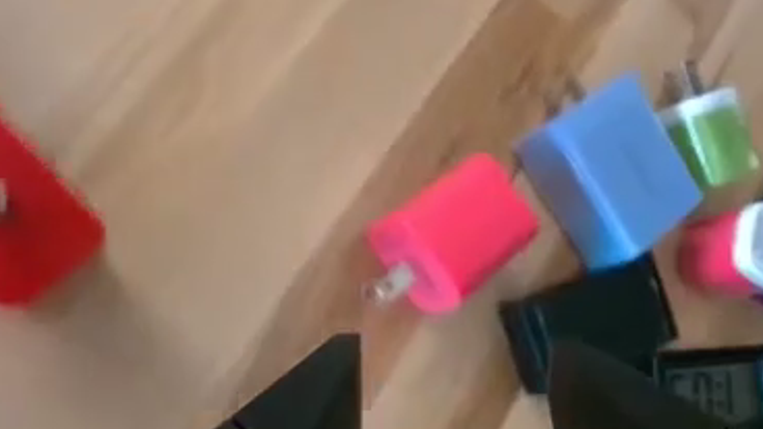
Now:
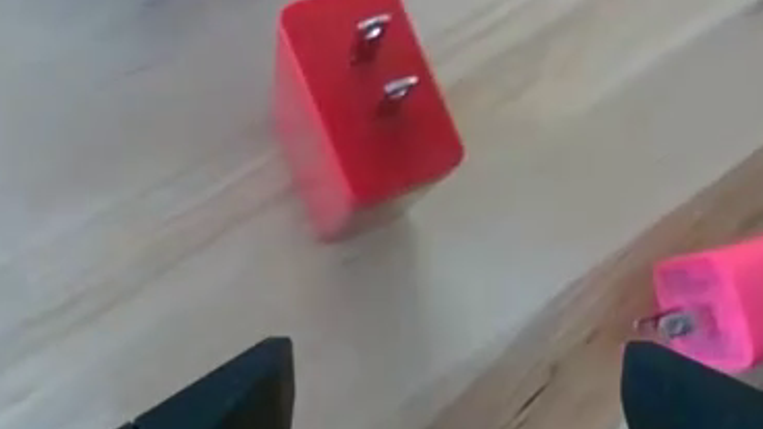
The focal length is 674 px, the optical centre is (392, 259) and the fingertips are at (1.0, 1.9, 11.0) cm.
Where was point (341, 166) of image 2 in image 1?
out of view
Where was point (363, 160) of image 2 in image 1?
out of view
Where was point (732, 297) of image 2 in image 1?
[424, 247]
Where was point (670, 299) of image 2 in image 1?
[388, 255]
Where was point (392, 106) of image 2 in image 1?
[3, 213]
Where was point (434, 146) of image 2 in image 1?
[68, 233]
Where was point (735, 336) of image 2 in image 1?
[439, 279]
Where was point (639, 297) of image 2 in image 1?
[363, 260]
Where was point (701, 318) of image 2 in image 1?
[413, 267]
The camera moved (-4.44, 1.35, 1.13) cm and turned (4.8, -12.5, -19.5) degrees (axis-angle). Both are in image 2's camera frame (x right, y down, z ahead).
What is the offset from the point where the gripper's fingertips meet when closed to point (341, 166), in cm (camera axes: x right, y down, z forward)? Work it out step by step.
Match in image 1: out of view, so can't triangulate
Depth ≈ 15.1 cm
Right of the camera = (x - centre x) * depth / focal length = (341 - 392) * 15.1 / 674 = -1.1 cm
Down from the camera = (y - centre y) * depth / focal length = (166 - 259) * 15.1 / 674 = -2.1 cm
Offset = (right, down, depth) - fingertips = (-1.1, -2.1, 15.1) - (1.0, 1.9, 11.0) = (-2.1, -4.0, 4.1) cm
If I closed now, would that point be between the fingertips? no
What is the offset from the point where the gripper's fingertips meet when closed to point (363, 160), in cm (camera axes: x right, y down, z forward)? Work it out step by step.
Match in image 1: out of view, so can't triangulate
Depth ≈ 15.3 cm
Right of the camera = (x - centre x) * depth / focal length = (363 - 392) * 15.3 / 674 = -0.7 cm
Down from the camera = (y - centre y) * depth / focal length = (160 - 259) * 15.3 / 674 = -2.2 cm
Offset = (right, down, depth) - fingertips = (-0.7, -2.2, 15.3) - (1.0, 1.9, 11.0) = (-1.7, -4.1, 4.3) cm
If I closed now, would that point be between the fingertips? no
